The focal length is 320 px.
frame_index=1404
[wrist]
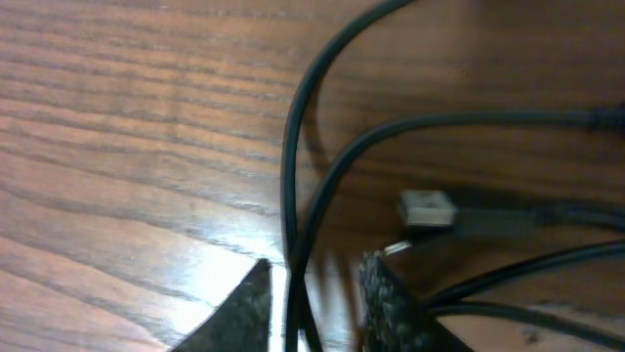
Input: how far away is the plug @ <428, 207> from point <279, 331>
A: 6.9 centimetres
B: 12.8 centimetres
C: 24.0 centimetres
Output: A
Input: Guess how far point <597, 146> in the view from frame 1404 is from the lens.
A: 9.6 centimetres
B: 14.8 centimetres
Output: A
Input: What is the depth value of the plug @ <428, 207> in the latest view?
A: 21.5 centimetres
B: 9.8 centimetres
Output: B
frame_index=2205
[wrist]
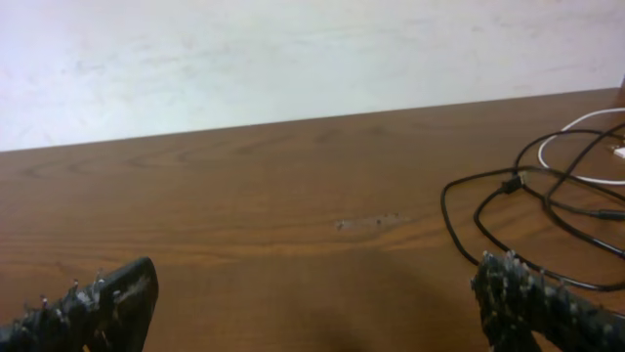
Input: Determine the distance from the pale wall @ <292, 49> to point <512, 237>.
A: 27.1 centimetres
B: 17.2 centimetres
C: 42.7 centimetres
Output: C
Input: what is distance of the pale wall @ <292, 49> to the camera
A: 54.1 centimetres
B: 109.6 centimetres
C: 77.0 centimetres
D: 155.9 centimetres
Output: A
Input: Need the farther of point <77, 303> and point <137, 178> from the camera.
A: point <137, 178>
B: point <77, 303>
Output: A
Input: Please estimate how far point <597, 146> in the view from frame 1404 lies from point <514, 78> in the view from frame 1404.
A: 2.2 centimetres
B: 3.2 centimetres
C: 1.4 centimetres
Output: B
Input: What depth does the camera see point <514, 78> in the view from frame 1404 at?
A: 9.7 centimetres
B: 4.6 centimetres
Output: A
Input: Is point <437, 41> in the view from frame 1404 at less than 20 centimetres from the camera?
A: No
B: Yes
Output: B
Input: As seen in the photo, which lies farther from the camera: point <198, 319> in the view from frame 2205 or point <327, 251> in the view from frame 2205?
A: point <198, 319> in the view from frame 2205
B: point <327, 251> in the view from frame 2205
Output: B
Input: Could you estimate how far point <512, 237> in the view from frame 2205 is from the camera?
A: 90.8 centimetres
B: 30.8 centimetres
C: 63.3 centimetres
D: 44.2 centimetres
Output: B
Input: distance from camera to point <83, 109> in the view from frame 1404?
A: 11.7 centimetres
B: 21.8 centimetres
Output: A
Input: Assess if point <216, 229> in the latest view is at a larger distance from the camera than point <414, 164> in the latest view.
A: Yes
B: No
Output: B
